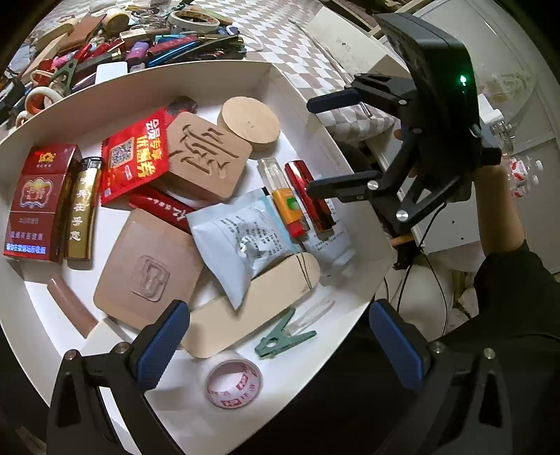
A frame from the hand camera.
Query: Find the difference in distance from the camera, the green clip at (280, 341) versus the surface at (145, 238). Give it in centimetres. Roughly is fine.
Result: About 4 cm
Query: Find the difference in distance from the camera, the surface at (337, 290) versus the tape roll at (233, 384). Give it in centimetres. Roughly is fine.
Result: About 7 cm
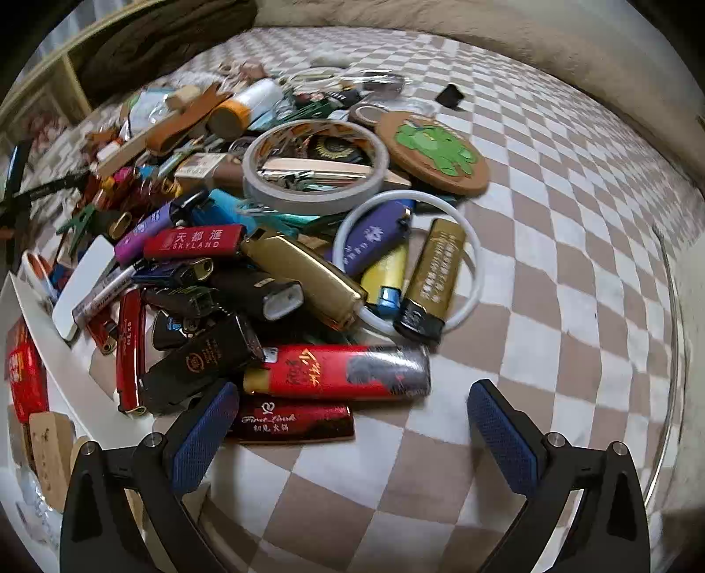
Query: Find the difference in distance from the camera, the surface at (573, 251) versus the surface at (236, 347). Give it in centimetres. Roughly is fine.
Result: About 5 cm
